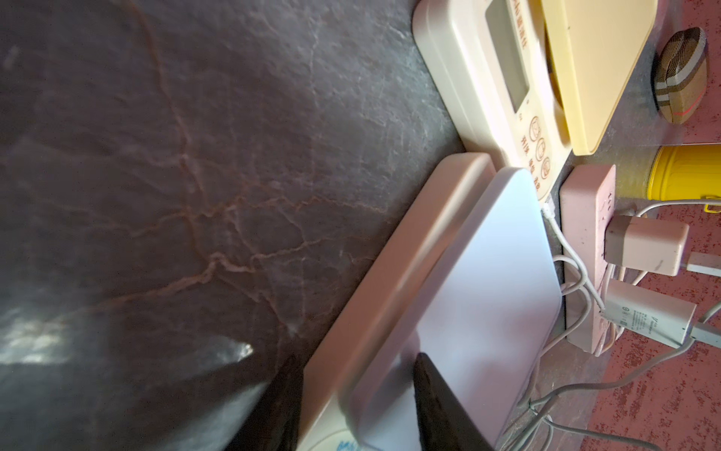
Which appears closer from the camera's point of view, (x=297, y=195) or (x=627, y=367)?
(x=297, y=195)

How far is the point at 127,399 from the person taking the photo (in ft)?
0.238

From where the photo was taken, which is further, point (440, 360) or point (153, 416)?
point (440, 360)

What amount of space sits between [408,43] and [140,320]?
130mm

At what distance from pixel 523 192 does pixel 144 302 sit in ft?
0.478

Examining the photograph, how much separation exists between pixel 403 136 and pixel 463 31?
0.135 ft

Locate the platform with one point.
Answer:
(487, 293)

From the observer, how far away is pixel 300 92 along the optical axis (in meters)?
0.084

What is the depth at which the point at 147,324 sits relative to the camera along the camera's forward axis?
0.072 meters

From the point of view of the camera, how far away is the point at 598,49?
13.3 cm

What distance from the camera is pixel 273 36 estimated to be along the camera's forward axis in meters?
0.077

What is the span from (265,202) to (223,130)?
23mm

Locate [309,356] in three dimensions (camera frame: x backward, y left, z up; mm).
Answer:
(-106, 20, -52)

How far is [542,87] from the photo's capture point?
13.4 centimetres

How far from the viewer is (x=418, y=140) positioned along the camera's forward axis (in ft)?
0.387

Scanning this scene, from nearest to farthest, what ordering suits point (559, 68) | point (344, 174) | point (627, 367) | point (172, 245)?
point (172, 245), point (344, 174), point (559, 68), point (627, 367)

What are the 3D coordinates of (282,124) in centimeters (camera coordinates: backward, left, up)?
(-8.3, 2.4, 3.0)

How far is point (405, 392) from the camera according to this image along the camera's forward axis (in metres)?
0.093
